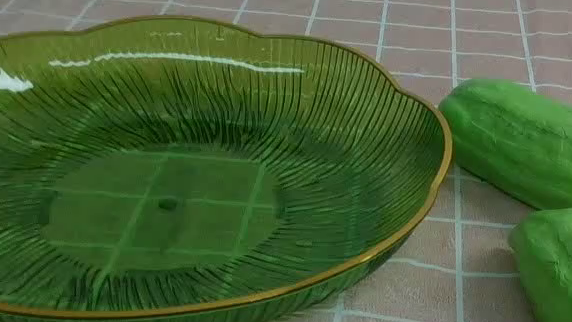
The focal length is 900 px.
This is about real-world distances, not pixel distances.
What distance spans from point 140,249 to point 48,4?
28.7 cm

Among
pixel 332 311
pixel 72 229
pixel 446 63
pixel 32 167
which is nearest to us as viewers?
pixel 332 311

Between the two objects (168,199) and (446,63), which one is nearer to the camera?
(168,199)

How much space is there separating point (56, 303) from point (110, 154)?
0.387 feet

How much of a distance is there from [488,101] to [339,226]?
96 mm

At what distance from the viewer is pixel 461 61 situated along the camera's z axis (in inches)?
22.56

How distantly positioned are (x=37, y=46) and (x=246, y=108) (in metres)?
0.106

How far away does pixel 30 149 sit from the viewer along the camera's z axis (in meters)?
0.460

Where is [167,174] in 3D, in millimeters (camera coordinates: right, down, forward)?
(-57, 7, 451)

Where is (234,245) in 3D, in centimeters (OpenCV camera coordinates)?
(-2.2, 3.7, 40.1)

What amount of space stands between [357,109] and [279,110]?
4.6 cm

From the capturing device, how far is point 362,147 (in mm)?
453

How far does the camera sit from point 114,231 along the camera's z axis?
0.409 metres

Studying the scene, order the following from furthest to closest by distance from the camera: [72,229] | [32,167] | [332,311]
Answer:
[32,167], [72,229], [332,311]

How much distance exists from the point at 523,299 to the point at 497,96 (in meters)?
0.110

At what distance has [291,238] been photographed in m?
0.404

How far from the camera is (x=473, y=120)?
43.0 centimetres

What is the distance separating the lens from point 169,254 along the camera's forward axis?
0.394 metres

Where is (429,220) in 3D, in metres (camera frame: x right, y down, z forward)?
(0.066, 0.027, 0.417)

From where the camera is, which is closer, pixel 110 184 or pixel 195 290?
pixel 195 290

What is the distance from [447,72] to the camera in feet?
1.829

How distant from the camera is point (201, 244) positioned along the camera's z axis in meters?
0.401
